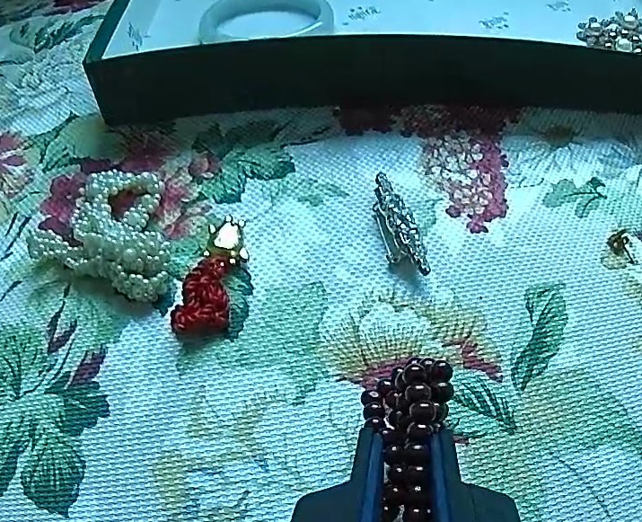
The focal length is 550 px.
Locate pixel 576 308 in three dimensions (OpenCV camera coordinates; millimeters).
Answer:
(85, 15, 171)

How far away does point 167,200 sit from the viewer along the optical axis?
20.6 centimetres

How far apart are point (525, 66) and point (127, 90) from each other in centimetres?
16.9

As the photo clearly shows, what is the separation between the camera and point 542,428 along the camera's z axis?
0.482 feet

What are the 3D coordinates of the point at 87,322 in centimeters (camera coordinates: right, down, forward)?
(-8.0, 1.9, 17.5)

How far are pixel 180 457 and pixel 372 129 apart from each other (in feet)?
0.49

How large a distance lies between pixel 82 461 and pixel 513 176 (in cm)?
18.5

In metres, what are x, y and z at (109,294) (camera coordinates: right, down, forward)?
(-0.073, 0.010, 0.181)

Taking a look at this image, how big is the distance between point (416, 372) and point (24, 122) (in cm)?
23.0

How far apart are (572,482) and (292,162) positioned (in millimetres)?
153

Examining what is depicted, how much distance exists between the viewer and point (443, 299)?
175 mm

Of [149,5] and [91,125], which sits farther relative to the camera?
[149,5]

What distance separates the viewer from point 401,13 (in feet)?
0.94

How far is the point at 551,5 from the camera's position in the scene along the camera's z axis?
0.981ft

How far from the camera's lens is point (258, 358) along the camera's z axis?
165 mm

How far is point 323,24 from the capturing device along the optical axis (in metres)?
0.26

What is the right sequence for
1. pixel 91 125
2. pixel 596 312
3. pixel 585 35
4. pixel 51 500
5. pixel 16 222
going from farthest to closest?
pixel 585 35 > pixel 91 125 > pixel 16 222 > pixel 596 312 > pixel 51 500

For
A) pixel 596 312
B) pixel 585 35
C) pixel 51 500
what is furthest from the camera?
pixel 585 35

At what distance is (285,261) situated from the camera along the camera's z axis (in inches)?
7.35

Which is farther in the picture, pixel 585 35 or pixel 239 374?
pixel 585 35

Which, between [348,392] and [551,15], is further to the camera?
[551,15]

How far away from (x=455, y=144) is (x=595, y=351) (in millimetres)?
103

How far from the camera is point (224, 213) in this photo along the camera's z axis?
20.0cm
